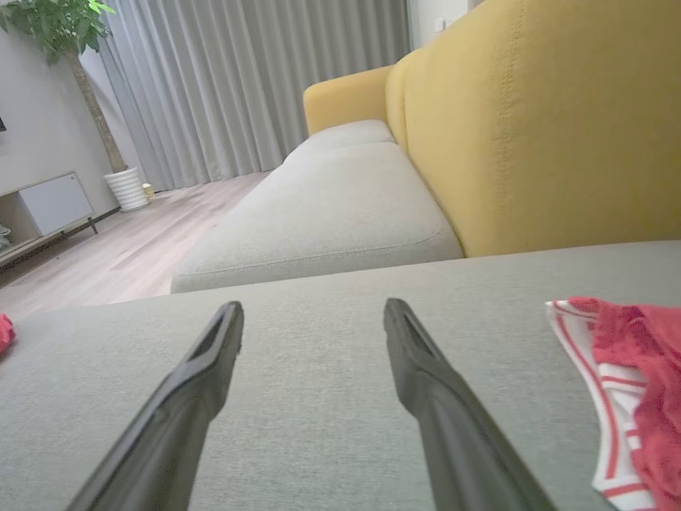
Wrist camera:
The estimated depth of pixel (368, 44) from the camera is 341.5 cm.
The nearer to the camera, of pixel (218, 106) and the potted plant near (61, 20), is the potted plant near (61, 20).
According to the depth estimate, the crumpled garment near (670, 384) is 17.9 cm from the camera.
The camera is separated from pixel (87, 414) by 26.3 cm.
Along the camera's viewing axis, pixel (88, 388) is 29.3 cm out.
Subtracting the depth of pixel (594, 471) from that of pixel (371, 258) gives 42.4 cm.
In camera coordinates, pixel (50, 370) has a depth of 33.3 cm.
